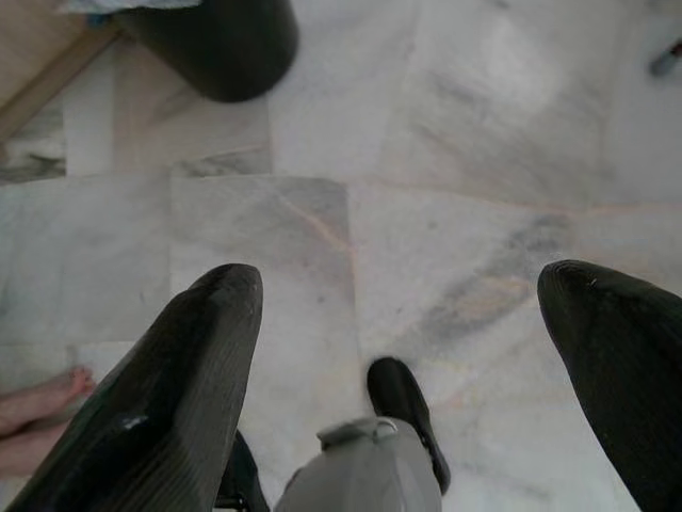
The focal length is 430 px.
| distance from camera to pixel (232, 140) | 778 mm |
| pixel (622, 338) z-depth | 70 mm |
| farther one between pixel (280, 353) and pixel (230, 131) | pixel (230, 131) |
| pixel (304, 428) observed depth | 646 mm |
| camera depth of pixel (386, 272) | 660 mm |
